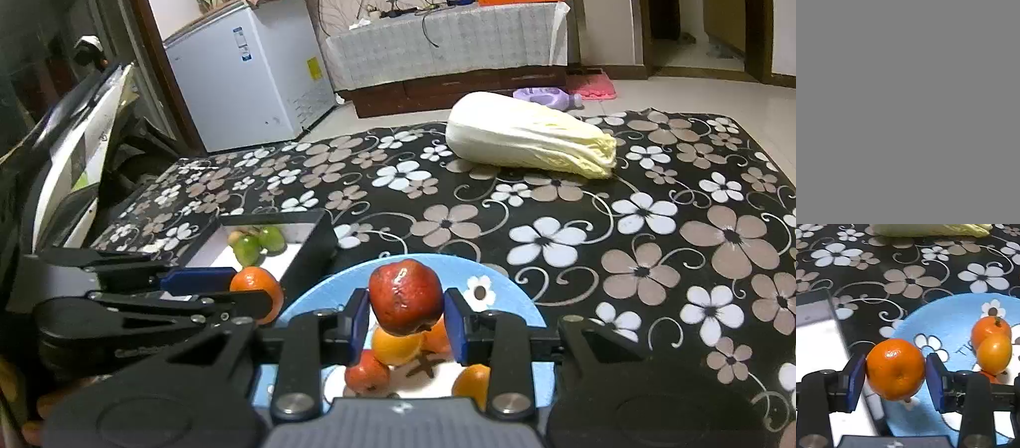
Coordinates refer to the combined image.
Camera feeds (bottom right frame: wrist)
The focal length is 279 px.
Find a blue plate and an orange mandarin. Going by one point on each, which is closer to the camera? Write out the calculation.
Blue plate: pixel (934, 318), depth ≈ 27.5 cm
Orange mandarin: pixel (896, 369), depth ≈ 15.2 cm
Compare the depths: 15.2 < 27.5
Answer: orange mandarin
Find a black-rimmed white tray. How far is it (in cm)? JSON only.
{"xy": [830, 300], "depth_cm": 27.2}
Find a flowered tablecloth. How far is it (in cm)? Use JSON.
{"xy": [990, 273], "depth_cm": 37.6}
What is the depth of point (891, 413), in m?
0.192
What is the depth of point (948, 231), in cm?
43.6
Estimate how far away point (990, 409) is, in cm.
7.6
